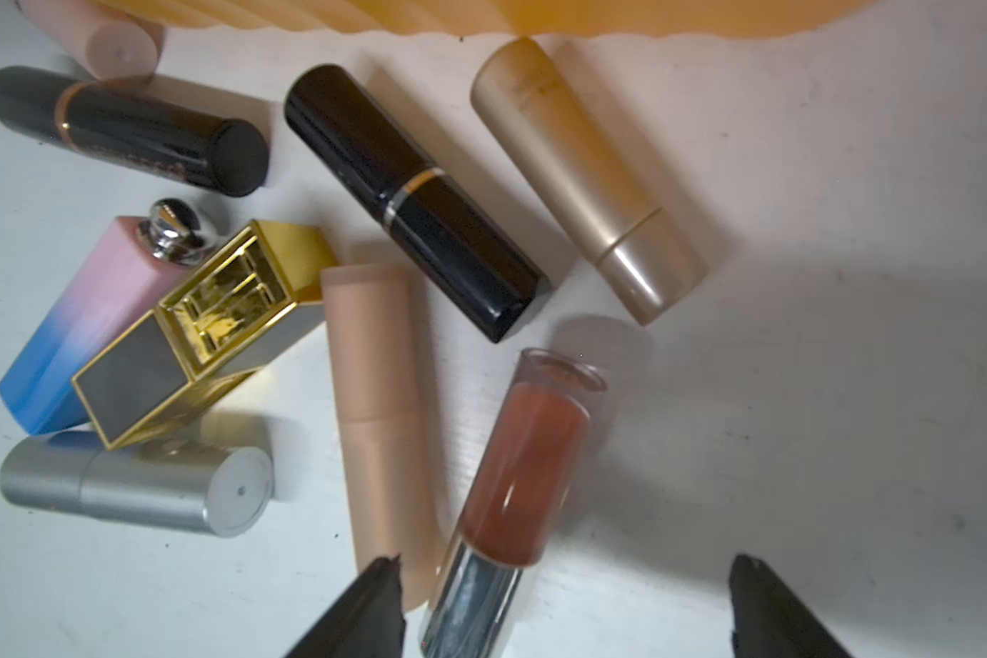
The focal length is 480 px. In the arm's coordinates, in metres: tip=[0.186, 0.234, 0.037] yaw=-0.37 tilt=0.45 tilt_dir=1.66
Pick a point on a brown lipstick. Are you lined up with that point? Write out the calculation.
Brown lipstick: pixel (526, 473)
Spot straight below the gripper: (586, 507)
Gap right in the image ≈ -0.011 m
Gap up in the image ≈ 0.016 m
Image right, in the arm's axes = (cos(yaw), sin(yaw)) = (cos(-0.37), sin(-0.37)) = (0.932, -0.362)
Image up, in the arm's axes = (-sin(yaw), cos(yaw)) = (0.362, 0.932)
Move = gap right * image right + gap up * image up = -0.011 * (0.932, -0.362) + 0.016 * (0.362, 0.932) = (-0.004, 0.019) m
New position = tip + move = (0.186, 0.234) + (-0.004, 0.019) = (0.182, 0.253) m
Length of the move = sqrt((-0.004)^2 + 0.019^2) = 0.019 m
Lined up (within 0.02 m)? 0.019 < 0.02, so yes
